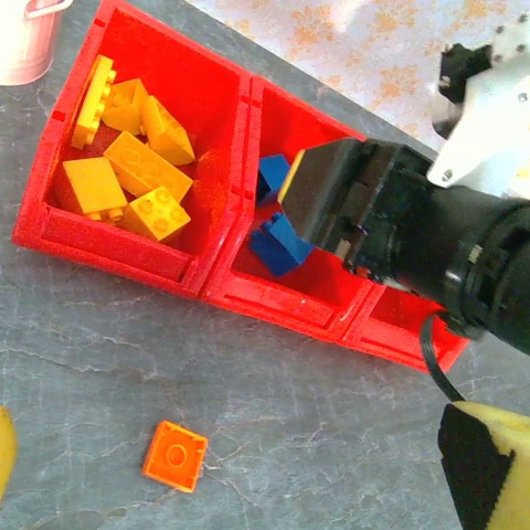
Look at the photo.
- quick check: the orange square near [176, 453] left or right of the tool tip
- Left
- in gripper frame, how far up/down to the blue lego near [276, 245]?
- 6.4cm down
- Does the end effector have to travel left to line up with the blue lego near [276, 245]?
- No
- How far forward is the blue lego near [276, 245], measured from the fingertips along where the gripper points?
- 25.1cm
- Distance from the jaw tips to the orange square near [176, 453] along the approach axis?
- 11.8cm
